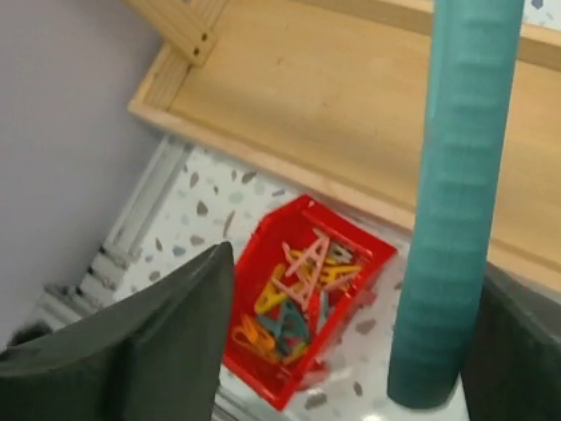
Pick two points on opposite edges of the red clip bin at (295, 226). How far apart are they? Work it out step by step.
Physical size: about 18.1 cm
Edges: (244, 381), (343, 217)
Size in pixels = sqrt((343 - 244)^2 + (381 - 217)^2) = 192 px
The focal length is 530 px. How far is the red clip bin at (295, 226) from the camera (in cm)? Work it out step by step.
Depth = focal length * physical size / size in pixels = 530 * 18.1 / 192 = 50.0 cm
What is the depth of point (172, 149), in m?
0.687
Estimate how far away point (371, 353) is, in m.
0.527
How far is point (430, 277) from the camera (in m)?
0.103
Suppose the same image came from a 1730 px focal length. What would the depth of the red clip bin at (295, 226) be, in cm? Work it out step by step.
Depth = focal length * physical size / size in pixels = 1730 * 18.1 / 192 = 163.1 cm
